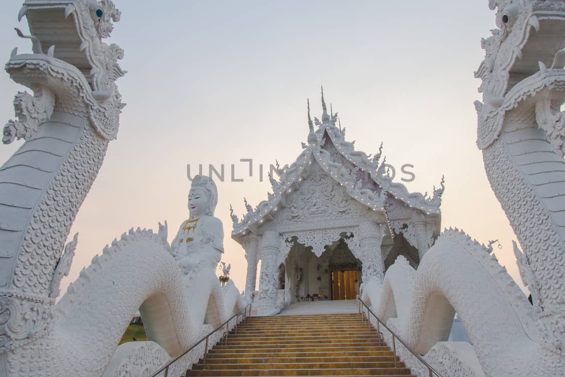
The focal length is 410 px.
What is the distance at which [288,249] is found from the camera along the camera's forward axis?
34.7 feet

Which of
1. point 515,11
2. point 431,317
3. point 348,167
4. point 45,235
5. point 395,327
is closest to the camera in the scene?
point 45,235

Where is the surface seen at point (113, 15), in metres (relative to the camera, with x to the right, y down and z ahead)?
(-1.50, -1.55, 3.63)

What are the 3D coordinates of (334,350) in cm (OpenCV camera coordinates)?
(79, 242, 617)

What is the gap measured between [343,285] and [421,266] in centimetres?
955

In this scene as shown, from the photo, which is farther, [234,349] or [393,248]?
[393,248]

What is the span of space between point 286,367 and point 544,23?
483 cm

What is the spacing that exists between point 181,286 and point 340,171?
265 inches

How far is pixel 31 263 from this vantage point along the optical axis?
103 inches

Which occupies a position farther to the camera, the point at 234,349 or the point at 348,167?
the point at 348,167

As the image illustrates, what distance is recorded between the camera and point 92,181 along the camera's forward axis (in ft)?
11.1

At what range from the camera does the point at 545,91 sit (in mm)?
3003

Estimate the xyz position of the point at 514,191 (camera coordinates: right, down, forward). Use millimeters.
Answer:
(1888, 25, 3209)

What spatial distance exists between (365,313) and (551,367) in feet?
19.2

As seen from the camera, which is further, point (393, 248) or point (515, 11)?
point (393, 248)

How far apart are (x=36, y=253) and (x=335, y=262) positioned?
11.5 m

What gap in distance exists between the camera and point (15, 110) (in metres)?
2.75

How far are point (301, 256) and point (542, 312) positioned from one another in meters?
10.8

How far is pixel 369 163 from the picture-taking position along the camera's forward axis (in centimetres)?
1247

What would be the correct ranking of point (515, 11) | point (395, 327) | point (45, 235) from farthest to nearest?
point (395, 327) → point (515, 11) → point (45, 235)

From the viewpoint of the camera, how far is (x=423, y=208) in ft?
37.7

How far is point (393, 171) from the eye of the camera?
1248cm

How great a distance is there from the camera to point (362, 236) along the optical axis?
9.92 m
